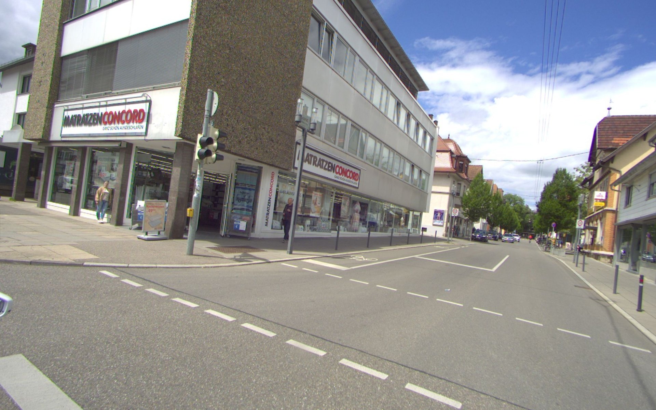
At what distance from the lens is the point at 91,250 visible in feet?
23.7

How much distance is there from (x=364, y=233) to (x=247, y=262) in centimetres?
1362

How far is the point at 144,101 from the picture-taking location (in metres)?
10.8

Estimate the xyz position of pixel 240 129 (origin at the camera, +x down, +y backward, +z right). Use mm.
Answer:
(-2696, -11114, -2948)

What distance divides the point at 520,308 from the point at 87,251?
9.31m

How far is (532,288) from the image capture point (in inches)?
407

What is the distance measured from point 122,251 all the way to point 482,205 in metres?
38.1

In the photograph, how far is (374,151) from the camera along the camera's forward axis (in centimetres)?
2097

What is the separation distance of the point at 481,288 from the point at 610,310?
3.09 metres

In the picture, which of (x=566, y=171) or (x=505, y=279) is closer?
(x=505, y=279)

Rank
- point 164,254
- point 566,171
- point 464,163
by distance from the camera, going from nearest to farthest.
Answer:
point 164,254 → point 566,171 → point 464,163

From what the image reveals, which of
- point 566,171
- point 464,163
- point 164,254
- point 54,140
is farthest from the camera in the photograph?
point 464,163

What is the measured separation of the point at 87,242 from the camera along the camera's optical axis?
26.7ft

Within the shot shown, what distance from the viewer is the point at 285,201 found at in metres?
14.6

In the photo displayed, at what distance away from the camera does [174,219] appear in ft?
33.4

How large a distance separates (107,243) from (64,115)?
8.96 metres

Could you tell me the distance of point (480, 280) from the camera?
10.6 metres

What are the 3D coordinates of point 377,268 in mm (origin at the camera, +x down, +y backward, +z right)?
(1608, -10317, 1467)

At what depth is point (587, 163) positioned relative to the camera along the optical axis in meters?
43.3

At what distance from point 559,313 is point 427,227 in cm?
3475

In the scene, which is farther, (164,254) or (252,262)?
(252,262)

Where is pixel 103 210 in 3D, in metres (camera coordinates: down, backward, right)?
(-0.13, -12.31, -8.24)

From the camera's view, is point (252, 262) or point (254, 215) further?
point (254, 215)
